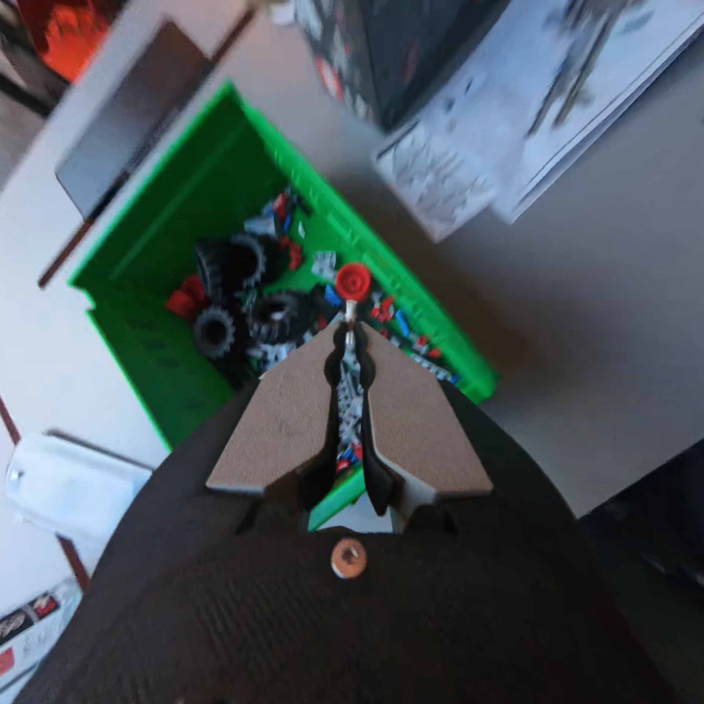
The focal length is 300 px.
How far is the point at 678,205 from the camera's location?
22.5 centimetres

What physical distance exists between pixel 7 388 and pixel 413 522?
62.0 cm

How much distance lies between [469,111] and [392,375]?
295 mm

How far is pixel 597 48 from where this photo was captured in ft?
0.742

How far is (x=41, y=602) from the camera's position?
33.1 centimetres

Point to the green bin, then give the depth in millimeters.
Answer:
[198,190], 258 millimeters

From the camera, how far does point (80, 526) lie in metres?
0.362

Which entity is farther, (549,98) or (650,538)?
(650,538)

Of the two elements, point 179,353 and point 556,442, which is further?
point 179,353

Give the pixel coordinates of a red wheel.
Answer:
(353, 283)

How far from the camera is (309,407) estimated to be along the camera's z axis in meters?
0.085

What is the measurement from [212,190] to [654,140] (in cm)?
36.3

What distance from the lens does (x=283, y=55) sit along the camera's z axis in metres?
0.319

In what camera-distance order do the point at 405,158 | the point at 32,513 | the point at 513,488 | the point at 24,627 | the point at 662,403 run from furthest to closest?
the point at 32,513, the point at 24,627, the point at 405,158, the point at 662,403, the point at 513,488

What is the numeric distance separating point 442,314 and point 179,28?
1.604 ft

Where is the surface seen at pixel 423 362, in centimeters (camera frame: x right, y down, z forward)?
(6.4, 0.9, 26.3)

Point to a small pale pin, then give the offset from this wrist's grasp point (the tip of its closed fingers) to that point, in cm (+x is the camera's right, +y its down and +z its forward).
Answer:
[350,309], offset (0.0, -0.5, -1.0)

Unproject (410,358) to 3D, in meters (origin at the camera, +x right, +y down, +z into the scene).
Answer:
(0.021, 0.002, 0.105)

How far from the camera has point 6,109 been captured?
1589 mm

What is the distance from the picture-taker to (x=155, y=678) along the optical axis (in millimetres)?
38
